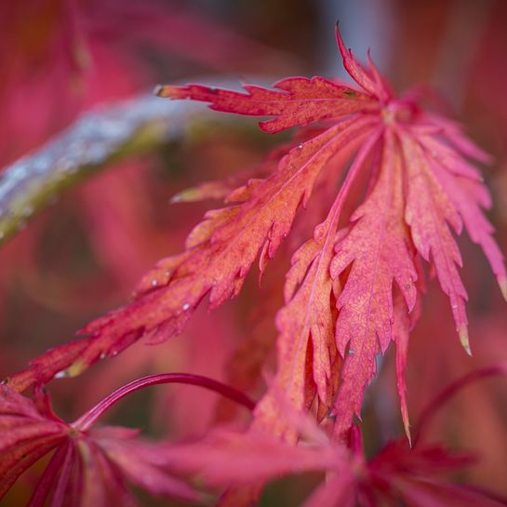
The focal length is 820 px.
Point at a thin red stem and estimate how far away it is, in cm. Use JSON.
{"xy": [155, 380], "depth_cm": 10.2}
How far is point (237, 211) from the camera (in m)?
0.104
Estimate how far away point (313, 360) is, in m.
0.099
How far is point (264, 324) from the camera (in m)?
0.113
